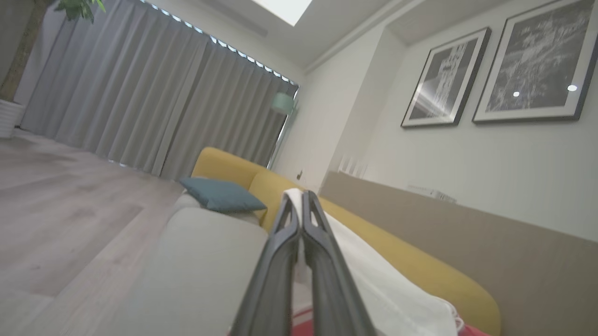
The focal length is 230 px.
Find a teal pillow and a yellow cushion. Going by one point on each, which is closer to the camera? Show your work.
Teal pillow: at (221, 195), depth: about 149.7 cm
Yellow cushion: at (439, 279), depth: about 56.6 cm
Depths: 56.6 < 149.7
Closer: yellow cushion
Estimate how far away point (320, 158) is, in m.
2.043
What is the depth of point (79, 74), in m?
2.651
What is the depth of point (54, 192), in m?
1.499
